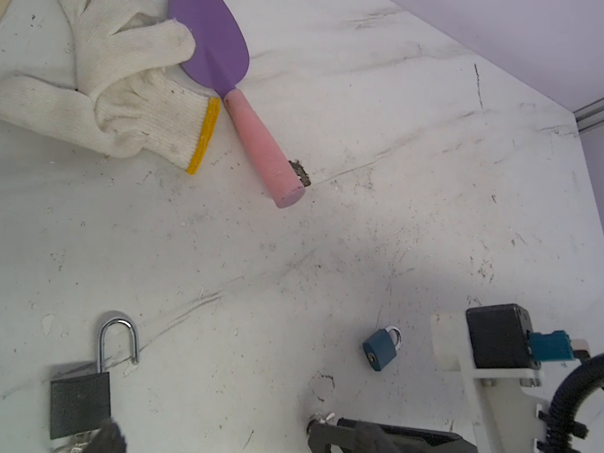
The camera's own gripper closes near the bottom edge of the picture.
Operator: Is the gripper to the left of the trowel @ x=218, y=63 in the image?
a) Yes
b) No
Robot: b)
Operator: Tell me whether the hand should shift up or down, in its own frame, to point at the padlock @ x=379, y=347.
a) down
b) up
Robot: a)
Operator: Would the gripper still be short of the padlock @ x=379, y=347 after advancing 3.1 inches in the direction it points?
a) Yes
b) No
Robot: a)
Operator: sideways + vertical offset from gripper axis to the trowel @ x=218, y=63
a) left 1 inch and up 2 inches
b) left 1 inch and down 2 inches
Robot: a)
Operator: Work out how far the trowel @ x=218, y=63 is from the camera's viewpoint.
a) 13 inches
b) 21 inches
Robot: a)
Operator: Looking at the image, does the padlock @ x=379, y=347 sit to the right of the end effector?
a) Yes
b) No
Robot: a)
